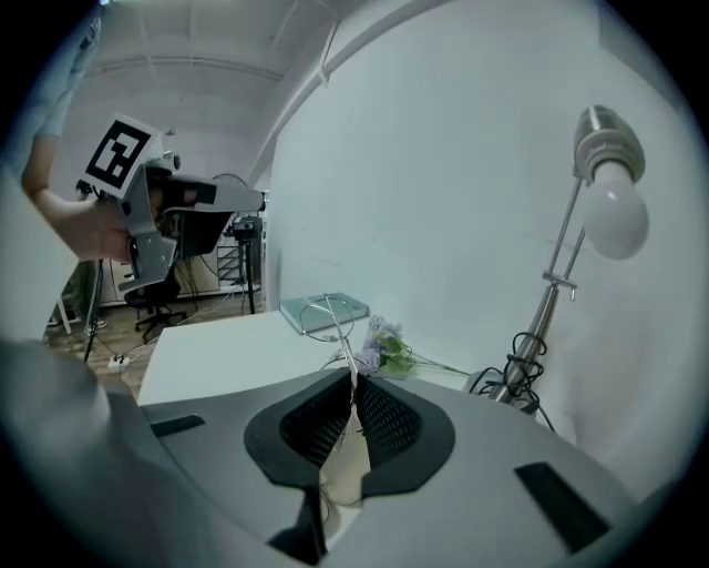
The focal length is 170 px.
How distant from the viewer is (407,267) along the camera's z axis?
1.400ft

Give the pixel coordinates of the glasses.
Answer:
(341,338)

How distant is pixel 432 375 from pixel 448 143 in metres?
0.523

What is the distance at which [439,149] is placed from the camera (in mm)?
316

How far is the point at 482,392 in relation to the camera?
0.746 ft

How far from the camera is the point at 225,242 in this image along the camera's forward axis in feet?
9.505

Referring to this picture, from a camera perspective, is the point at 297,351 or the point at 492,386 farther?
the point at 297,351

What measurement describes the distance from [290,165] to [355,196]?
2.907 feet

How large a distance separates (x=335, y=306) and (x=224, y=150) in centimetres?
364.4

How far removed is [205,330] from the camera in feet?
1.161

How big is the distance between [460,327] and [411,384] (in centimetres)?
32.7

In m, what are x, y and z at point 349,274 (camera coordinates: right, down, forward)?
(-0.020, -0.043, 0.612)

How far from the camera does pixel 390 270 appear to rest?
1.540 ft

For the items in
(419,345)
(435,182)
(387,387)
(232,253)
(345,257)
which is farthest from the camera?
(232,253)

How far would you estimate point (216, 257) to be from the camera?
9.454 ft

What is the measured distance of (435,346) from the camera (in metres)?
0.376

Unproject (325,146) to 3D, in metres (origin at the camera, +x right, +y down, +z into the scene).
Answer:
(-0.147, -0.691, 0.686)

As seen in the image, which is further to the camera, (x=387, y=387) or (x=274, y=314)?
(x=274, y=314)
